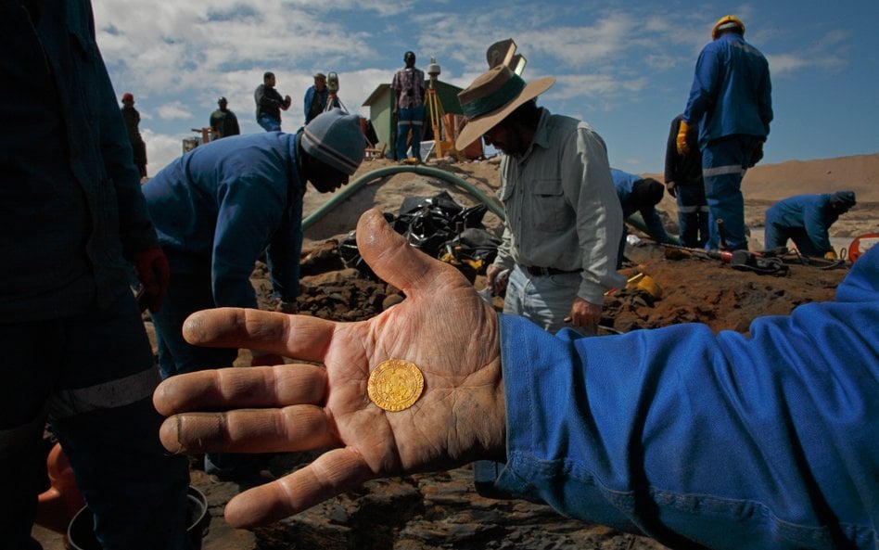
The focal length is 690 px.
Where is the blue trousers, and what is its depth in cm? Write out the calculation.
Location: (191, 354)
Edge pixels: (172, 273), (230, 477)
Span in pixels = √((230 - 172)² + (477 - 273)²) = 212 px
Real span ≈ 86.9 cm
Depth = focal length · real span / span in pixels = 690 · 86.9 / 212 = 282.8 cm
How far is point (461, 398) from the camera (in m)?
1.453
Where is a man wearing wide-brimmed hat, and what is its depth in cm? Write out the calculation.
Location: (548, 202)
Edge pixels: (507, 67), (585, 332)
Span in pixels = √((585 - 507)² + (332 - 67)²) = 276 px
Real span ≈ 112.8 cm
Depth = focal length · real span / span in pixels = 690 · 112.8 / 276 = 282.0 cm
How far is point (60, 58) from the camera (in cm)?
180.8
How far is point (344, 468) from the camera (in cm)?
140.2
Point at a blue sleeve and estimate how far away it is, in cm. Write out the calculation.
Location: (242, 236)
Edge pixels: (226, 305), (256, 174)
Span in pixels = √((256 - 226)² + (305 - 174)²) = 134 px
Real span ≈ 50.4 cm
Depth = focal length · real span / span in pixels = 690 · 50.4 / 134 = 259.5 cm
